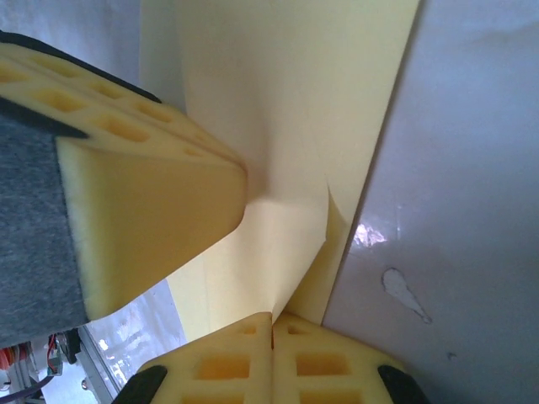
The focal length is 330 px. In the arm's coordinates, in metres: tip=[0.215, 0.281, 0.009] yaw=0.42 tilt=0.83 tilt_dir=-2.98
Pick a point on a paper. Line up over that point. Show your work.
Paper: pixel (289, 80)
Going straight down, the gripper lands at: (276, 327)
Offset right in the image ≈ 0.004 m
Offset up in the image ≈ 0.066 m
Image right, in the arm's axes = (cos(yaw), sin(yaw)) = (cos(0.42), sin(0.42)) = (0.913, 0.408)
Image up, in the arm's axes = (-sin(yaw), cos(yaw)) = (-0.408, 0.913)
Move = offset right × image right + offset up × image up = 0.004 × (0.913, 0.408) + 0.066 × (-0.408, 0.913) = (-0.023, 0.062) m
Target = tip + move = (0.215, 0.281) + (-0.023, 0.062) = (0.192, 0.343) m
Distance to move = √((-0.023)² + 0.062²) = 0.066 m
Lined up already (within 0.02 m)? 0.066 ≥ 0.02, so no
